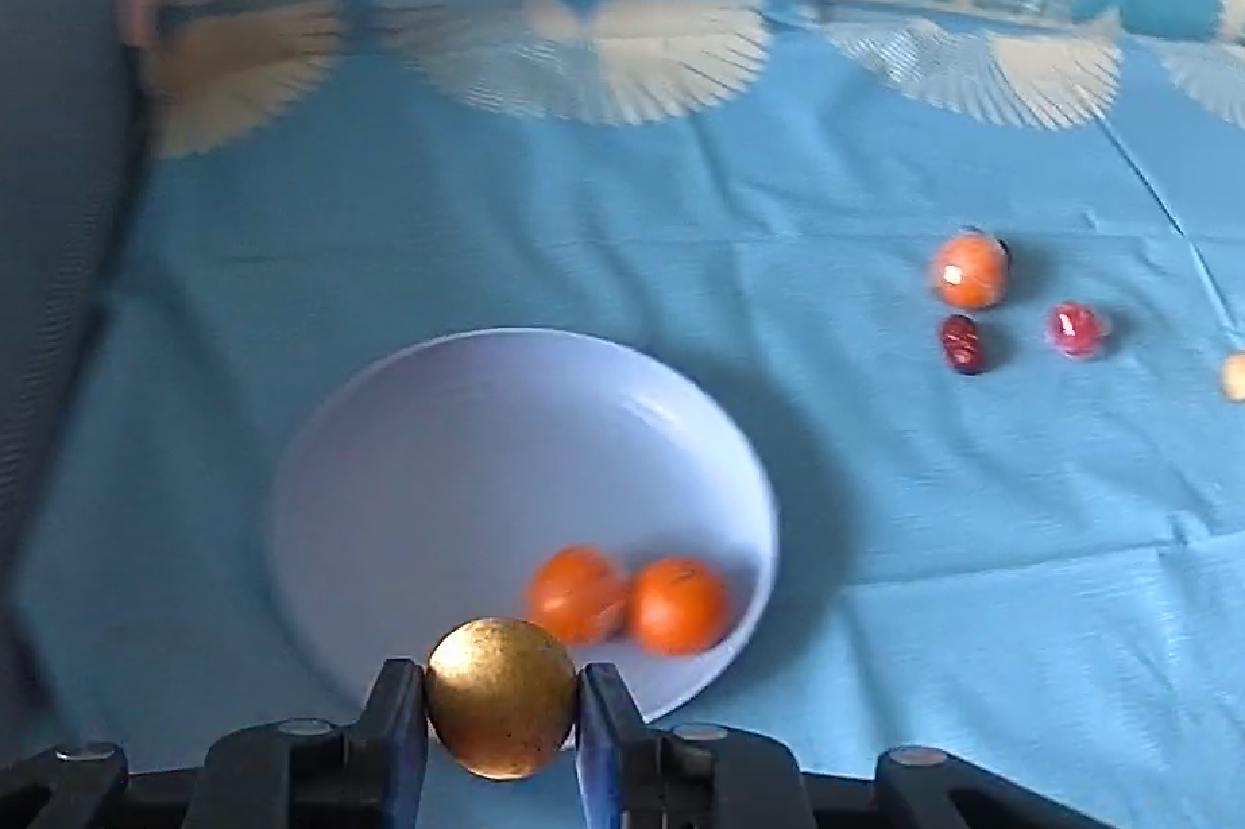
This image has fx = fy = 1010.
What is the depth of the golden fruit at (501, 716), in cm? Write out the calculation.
Real size: about 2.3 cm
Edge pixels: (501, 618), (501, 781)
Size in the image = 781 - 618 = 163 px
Depth = focal length * real size / size in the image = 1010 * 2.3 / 163 = 14.3 cm
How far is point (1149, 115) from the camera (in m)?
0.611
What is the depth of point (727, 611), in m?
0.366
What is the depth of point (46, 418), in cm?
42.9
